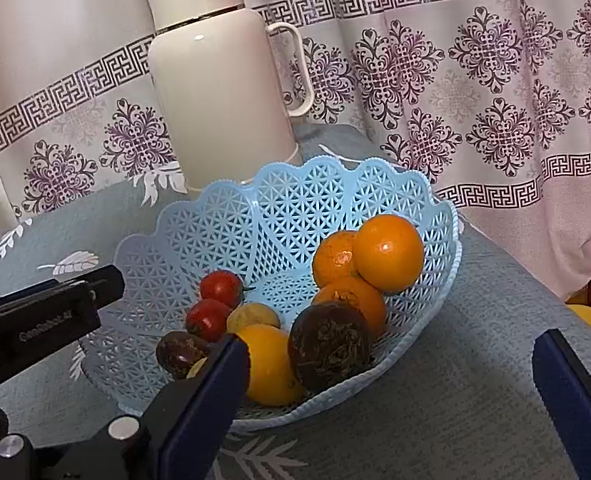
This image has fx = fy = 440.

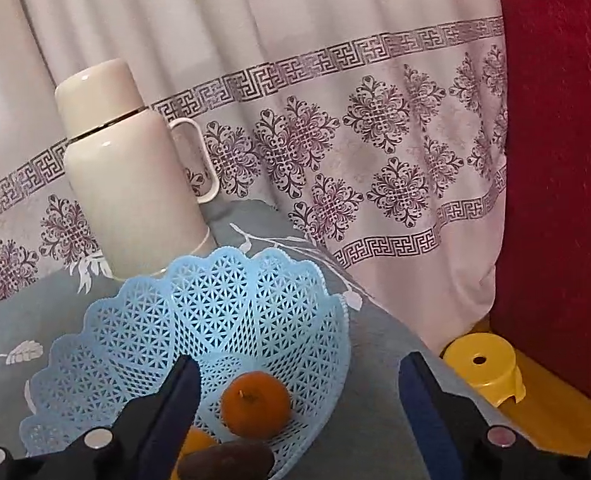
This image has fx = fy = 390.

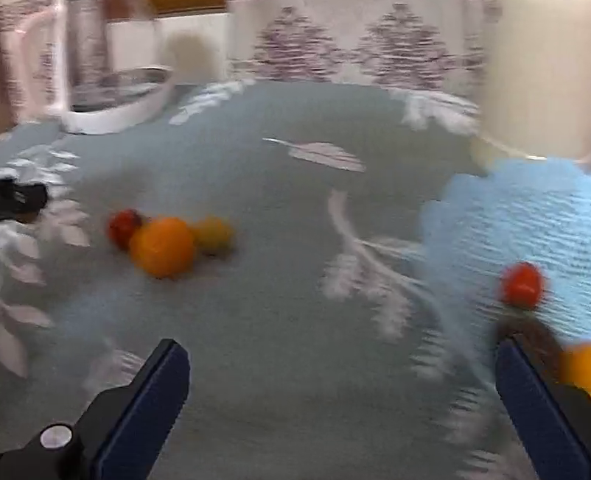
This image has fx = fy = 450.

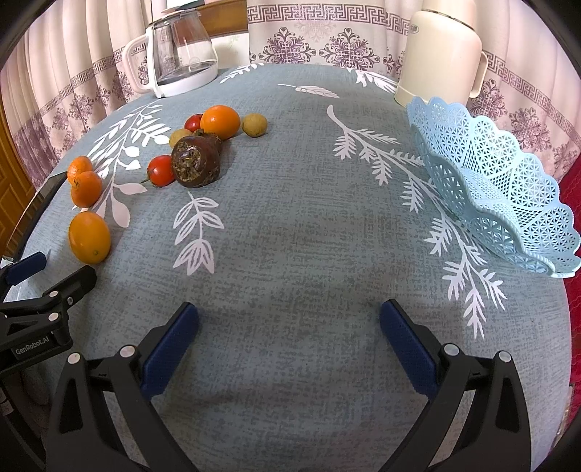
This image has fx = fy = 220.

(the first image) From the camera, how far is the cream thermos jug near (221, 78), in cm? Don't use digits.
thirty-seven centimetres
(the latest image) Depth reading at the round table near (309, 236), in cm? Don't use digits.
thirteen centimetres
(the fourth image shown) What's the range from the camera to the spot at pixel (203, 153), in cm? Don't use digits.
fifteen centimetres
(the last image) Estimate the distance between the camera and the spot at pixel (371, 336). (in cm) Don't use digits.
ten centimetres
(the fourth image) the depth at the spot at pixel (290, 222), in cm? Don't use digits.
fourteen centimetres
